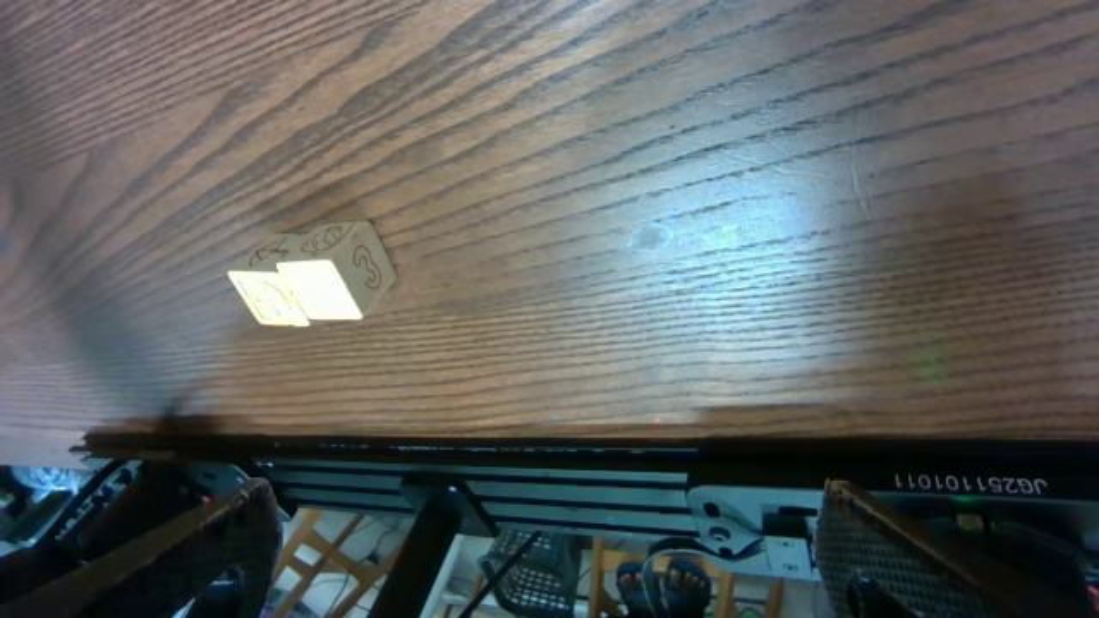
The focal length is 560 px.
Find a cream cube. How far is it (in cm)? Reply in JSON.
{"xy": [337, 273], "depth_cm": 21.6}
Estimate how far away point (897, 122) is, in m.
0.15
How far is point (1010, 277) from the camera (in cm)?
16.7
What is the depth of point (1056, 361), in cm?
17.9
